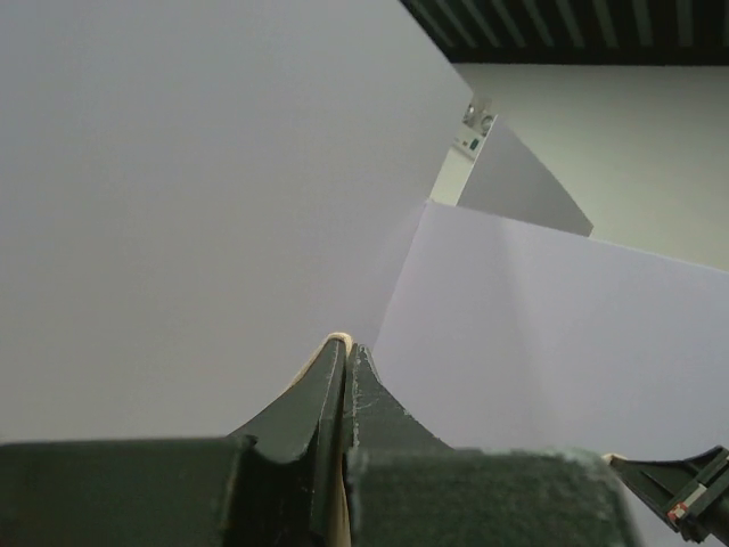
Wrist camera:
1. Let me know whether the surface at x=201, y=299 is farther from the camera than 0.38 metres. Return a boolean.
true
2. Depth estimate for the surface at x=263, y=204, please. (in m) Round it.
Somewhere near 0.73 metres.
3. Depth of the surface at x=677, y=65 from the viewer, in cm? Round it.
About 169 centimetres from the camera.
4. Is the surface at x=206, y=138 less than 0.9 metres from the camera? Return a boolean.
true
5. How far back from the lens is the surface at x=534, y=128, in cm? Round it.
The surface at x=534, y=128 sits about 201 centimetres away.
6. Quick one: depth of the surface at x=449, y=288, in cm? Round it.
Roughly 99 centimetres.
